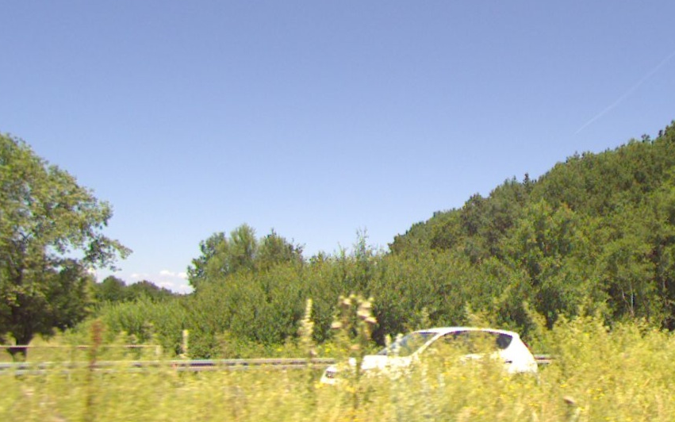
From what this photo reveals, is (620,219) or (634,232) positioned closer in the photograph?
(634,232)

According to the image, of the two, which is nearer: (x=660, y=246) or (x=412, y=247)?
(x=412, y=247)

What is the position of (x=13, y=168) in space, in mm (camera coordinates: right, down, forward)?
(-15897, -1859, 41731)

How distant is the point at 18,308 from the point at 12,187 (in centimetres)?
719

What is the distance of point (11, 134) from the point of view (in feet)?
146

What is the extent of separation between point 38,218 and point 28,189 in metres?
1.54

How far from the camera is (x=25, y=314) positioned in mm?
43872

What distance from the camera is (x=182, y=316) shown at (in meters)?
31.7

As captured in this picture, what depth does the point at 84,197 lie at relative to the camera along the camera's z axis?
46825 millimetres

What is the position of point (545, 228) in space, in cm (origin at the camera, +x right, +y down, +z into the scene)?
(1204, 94, 4429)

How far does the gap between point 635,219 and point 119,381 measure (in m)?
71.1

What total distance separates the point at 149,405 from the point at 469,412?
1551 mm

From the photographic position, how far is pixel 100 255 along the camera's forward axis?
153 feet

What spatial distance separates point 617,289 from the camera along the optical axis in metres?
70.2

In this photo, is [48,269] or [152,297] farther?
[48,269]

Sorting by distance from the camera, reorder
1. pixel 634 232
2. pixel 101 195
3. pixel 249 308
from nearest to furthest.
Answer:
pixel 249 308
pixel 101 195
pixel 634 232

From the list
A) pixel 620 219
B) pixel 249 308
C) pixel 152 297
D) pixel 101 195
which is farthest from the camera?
pixel 620 219

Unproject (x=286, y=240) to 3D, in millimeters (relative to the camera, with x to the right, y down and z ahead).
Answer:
(-3745, 2292, 61535)

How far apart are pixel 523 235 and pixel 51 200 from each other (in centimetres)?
2791

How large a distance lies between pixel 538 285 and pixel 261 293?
16495mm

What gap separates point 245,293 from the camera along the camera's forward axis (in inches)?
1556

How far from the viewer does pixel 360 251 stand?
4075 centimetres

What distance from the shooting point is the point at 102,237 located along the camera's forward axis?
48002 millimetres
